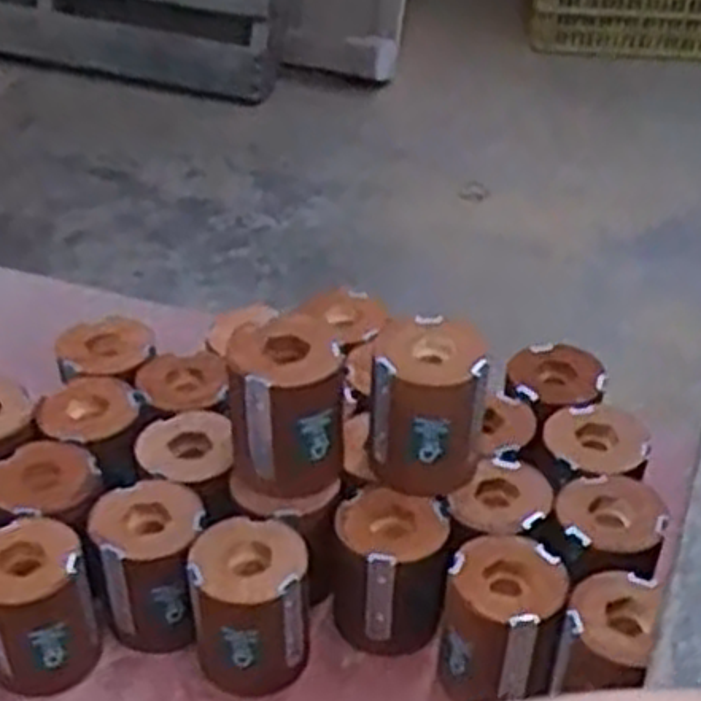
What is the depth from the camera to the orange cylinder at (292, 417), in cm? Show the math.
Edges: (281, 315), (294, 499)
Physical size parallel to the image plane ≈ 12.7 cm
Apparent size = sqrt((294 - 281)^2 + (499 - 315)^2) = 184 px
Focal length ≈ 1110 px
Depth = focal length * physical size / apparent size = 1110 * 12.7 / 184 = 76.6 cm
